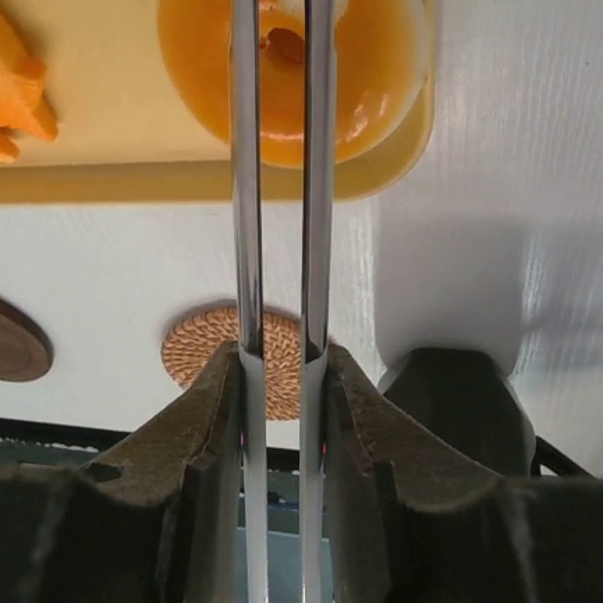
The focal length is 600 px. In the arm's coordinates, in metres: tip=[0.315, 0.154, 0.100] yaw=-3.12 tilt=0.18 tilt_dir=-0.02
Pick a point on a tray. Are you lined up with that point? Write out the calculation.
Tray: at (134, 152)
Spot straight below the gripper: (333, 142)
Gap right in the image ~ -0.072 m
Gap up in the image ~ -0.014 m
Image right, in the arm's axes = (cos(yaw), sin(yaw)) = (cos(-3.12), sin(-3.12)) = (-1.000, -0.022)
Image up, in the arm's axes = (-sin(yaw), cos(yaw)) = (0.022, -1.000)
Move = gap right * image right + gap up * image up = -0.072 * (-1.000, -0.022) + (-0.014) * (0.022, -1.000) = (0.072, 0.016) m
Target = tip + move = (0.315, 0.154) + (0.072, 0.016) = (0.387, 0.170) m
Distance to move = sqrt(0.072**2 + 0.016**2) = 0.074 m
Lined up (within 0.02 m)? 0.074 >= 0.02, so no
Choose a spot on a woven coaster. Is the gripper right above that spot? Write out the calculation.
Woven coaster: at (195, 336)
Spot straight below the gripper: (333, 142)
Gap right in the image ~ -0.061 m
Gap up in the image ~ -0.122 m
Image right, in the arm's axes = (cos(yaw), sin(yaw)) = (cos(-3.12), sin(-3.12)) = (-1.000, -0.022)
Image up, in the arm's axes = (-sin(yaw), cos(yaw)) = (0.022, -1.000)
Move = gap right * image right + gap up * image up = -0.061 * (-1.000, -0.022) + (-0.122) * (0.022, -1.000) = (0.058, 0.123) m
Target = tip + move = (0.315, 0.154) + (0.058, 0.123) = (0.373, 0.277) m
Distance to move = sqrt(0.058**2 + 0.123**2) = 0.136 m
Lined up (within 0.02 m)? 0.136 >= 0.02, so no
